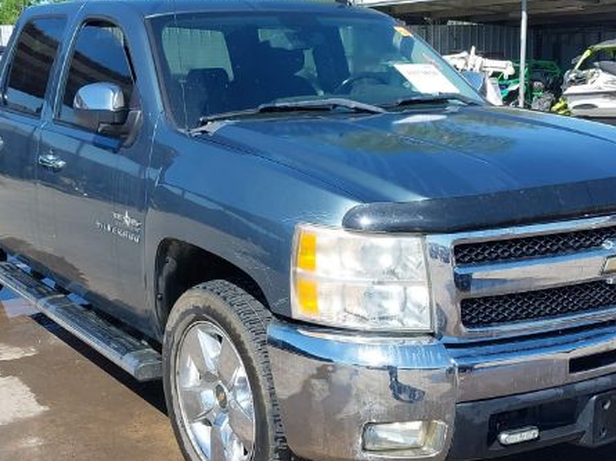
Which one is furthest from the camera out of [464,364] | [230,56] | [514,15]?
[514,15]

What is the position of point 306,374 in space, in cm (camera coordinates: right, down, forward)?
(0, 46, 293)

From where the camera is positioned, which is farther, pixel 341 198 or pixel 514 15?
pixel 514 15

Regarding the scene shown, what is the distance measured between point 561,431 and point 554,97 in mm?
21287

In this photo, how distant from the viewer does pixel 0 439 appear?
435 centimetres

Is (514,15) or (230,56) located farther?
(514,15)

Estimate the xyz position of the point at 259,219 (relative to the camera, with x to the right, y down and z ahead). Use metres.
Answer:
(-0.16, -0.04, 3.13)

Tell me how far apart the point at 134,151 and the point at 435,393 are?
1.77 meters

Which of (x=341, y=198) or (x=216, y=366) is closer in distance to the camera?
(x=341, y=198)

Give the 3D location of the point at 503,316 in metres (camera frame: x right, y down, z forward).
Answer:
(0.63, 0.28, 2.98)

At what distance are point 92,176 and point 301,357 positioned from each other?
1735 mm

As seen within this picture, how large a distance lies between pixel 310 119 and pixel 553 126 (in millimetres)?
1013

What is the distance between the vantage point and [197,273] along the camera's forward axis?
3.77 m

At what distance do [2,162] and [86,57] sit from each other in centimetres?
107

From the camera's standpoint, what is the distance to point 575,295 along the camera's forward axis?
3.09 m

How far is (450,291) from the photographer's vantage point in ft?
9.40

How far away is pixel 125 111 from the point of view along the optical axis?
3.97 m

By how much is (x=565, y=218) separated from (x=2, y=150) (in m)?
3.48

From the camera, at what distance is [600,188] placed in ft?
10.2

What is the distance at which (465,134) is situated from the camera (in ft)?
11.9

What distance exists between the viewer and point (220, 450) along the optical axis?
3536mm

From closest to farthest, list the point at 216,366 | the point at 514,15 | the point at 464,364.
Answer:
the point at 464,364 < the point at 216,366 < the point at 514,15

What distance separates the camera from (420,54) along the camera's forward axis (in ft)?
15.8
